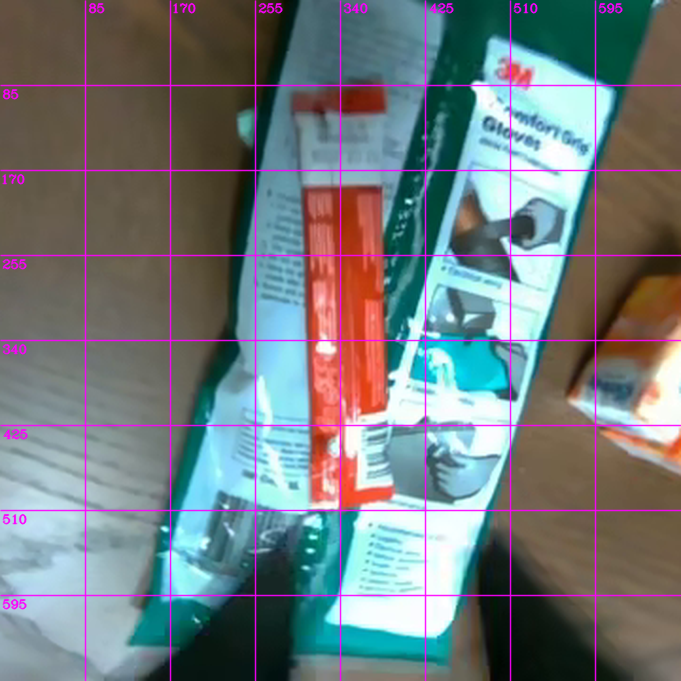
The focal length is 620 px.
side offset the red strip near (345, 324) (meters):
left: 0.012
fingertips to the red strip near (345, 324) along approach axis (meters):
0.130
